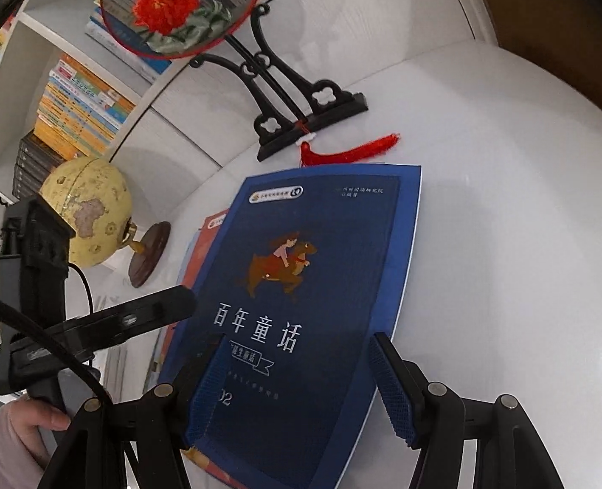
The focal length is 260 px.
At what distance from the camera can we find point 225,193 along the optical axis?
35.8cm

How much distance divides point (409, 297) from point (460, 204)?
71 mm

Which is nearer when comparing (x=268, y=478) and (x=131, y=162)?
(x=268, y=478)

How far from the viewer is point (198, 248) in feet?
0.840

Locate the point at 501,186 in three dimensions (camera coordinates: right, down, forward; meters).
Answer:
(0.130, -0.041, 0.132)

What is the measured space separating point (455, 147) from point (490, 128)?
0.041 metres

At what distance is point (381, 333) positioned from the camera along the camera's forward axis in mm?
110

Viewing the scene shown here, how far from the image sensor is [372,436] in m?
0.104

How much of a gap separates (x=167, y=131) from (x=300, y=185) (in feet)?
1.012

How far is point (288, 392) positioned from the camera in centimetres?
11.9

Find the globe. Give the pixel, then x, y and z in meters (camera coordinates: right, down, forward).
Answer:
[87, 211], at (-0.303, -0.056, 0.280)

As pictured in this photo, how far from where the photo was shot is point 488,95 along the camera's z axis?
0.174 meters

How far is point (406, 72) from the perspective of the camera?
26.9 cm

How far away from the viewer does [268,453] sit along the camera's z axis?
103mm

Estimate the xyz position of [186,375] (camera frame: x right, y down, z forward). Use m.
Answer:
(-0.042, 0.046, 0.080)

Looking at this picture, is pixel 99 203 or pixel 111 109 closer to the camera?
pixel 99 203

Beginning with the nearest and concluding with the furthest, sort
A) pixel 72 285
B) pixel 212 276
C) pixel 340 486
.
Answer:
pixel 340 486 → pixel 212 276 → pixel 72 285

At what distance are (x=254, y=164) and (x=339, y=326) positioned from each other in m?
0.285
